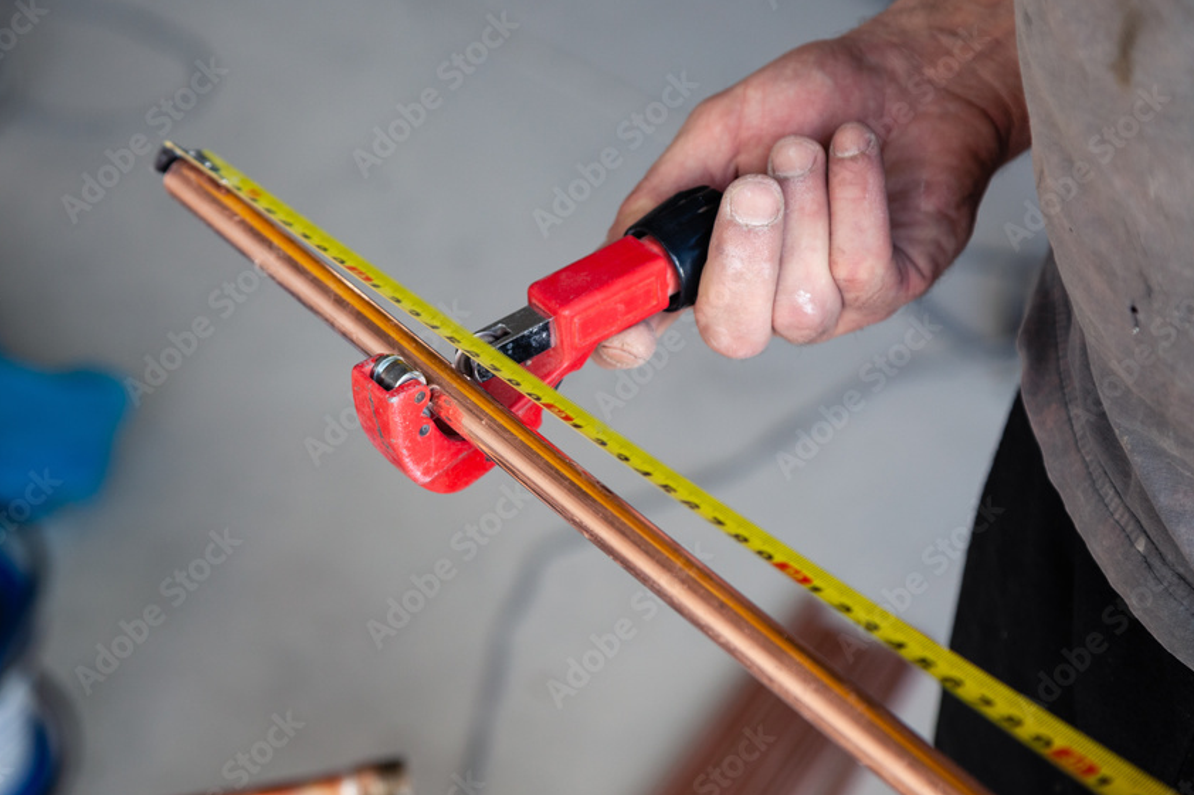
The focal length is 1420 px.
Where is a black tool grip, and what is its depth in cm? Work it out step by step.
Position in the image: (682, 235)
Opposite edges: (679, 309), (687, 189)
Size in the image = √((687 − 679)² + (309 − 189)²) = 120 px
Real size ≈ 3.5 cm
Depth = focal length × real size / size in the image = 1420 × 3.5 / 120 = 41.4 cm
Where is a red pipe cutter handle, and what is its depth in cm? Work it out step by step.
Position in the image: (566, 339)
Opposite edges: (382, 452), (719, 200)
Size in the image = √((719 − 382)² + (452 − 200)²) = 421 px
Real size ≈ 11.6 cm
Depth = focal length × real size / size in the image = 1420 × 11.6 / 421 = 39.1 cm
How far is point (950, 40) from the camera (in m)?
0.44
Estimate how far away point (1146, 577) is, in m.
0.32
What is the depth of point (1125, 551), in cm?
32.8
